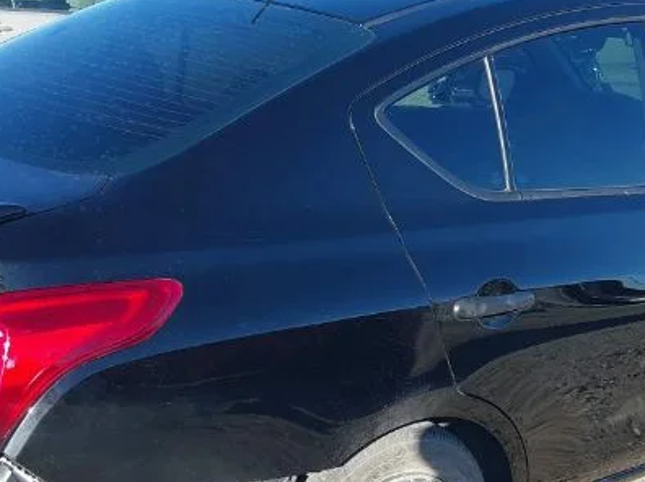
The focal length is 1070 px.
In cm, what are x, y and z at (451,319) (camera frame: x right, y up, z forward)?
(30, -18, 244)

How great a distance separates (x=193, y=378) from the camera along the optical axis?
2069mm

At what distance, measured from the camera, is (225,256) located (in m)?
2.15

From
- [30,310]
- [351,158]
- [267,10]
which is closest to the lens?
[30,310]

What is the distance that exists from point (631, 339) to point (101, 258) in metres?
1.53

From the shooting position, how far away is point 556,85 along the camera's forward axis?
113 inches

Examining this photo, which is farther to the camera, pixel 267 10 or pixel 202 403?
pixel 267 10

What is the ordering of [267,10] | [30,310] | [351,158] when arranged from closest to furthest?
[30,310]
[351,158]
[267,10]

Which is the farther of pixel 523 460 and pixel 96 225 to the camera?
pixel 523 460

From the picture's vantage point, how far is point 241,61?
2.61m

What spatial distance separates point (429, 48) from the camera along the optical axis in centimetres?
260

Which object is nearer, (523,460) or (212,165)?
(212,165)

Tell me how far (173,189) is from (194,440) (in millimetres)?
503

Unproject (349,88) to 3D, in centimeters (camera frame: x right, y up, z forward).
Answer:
(6, 34, 246)

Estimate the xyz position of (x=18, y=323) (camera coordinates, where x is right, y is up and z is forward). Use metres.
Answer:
(-0.54, -0.15, 1.93)

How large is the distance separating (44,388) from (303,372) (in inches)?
21.2

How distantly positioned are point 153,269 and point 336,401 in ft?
1.66

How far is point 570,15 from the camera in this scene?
9.63 feet

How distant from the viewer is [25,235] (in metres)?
1.99

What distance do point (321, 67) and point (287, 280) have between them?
1.81 feet

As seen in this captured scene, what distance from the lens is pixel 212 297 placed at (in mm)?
2109

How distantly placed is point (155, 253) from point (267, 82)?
58cm

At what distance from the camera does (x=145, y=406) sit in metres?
2.02
